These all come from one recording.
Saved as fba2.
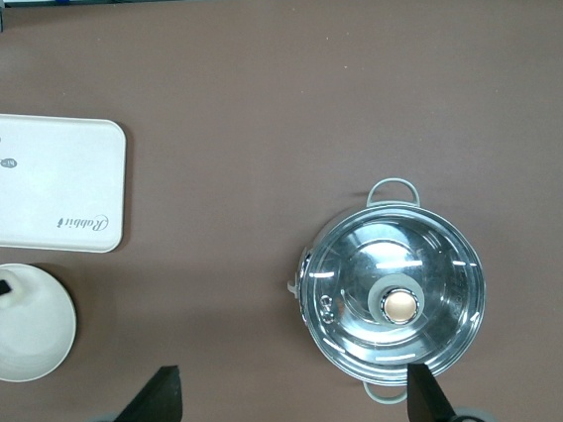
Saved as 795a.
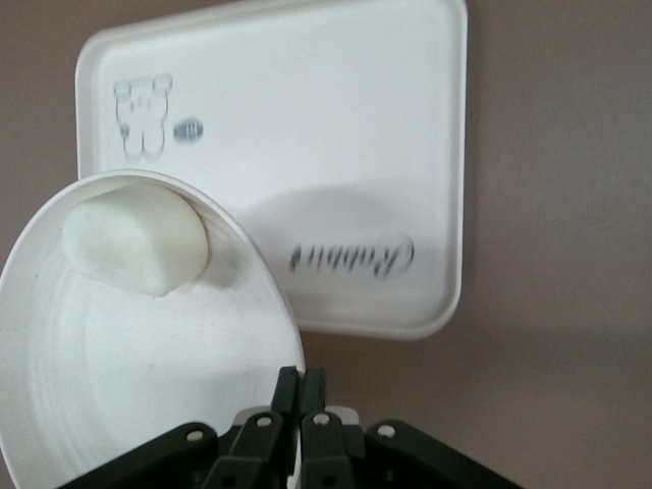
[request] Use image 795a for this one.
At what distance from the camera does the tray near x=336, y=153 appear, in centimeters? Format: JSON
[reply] {"result_cm": 26.2}
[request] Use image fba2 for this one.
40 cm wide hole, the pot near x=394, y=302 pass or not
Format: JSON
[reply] {"result": true}
